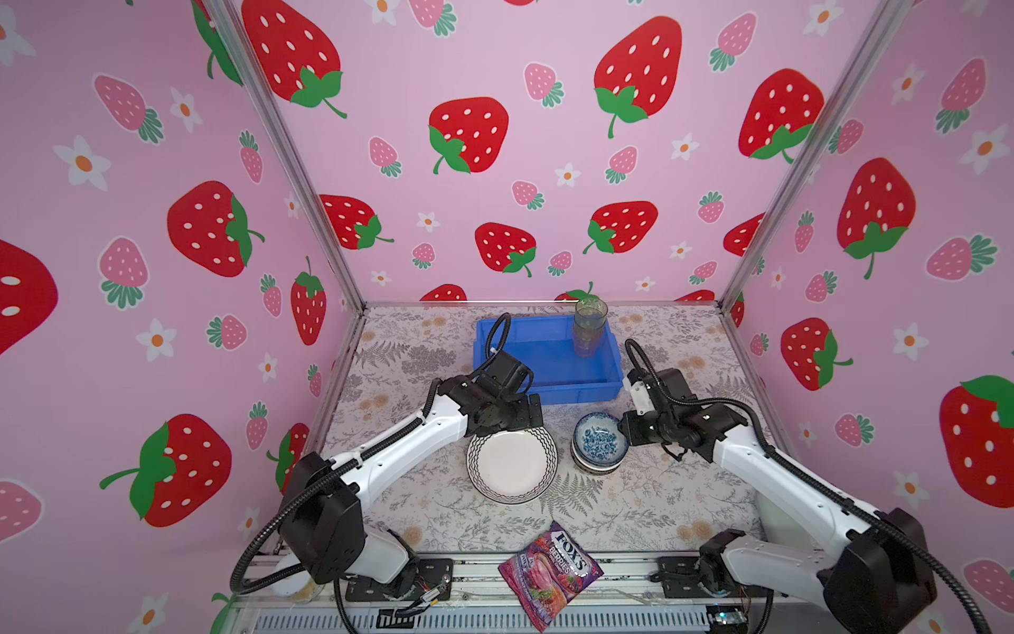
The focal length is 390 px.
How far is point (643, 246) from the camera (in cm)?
111.7
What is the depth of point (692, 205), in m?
1.022
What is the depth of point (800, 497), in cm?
46.6
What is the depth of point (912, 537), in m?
0.413
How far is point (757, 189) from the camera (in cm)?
97.8
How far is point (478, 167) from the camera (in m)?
0.940
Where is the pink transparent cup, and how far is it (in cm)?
(586, 344), 105.5 cm
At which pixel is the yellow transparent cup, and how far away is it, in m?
(585, 344), 1.055 m
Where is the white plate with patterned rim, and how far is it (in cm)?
(506, 466), 88.0 cm
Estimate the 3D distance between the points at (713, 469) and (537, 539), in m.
0.443
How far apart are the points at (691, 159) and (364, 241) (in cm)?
88.6
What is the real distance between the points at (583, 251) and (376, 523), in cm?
87.5
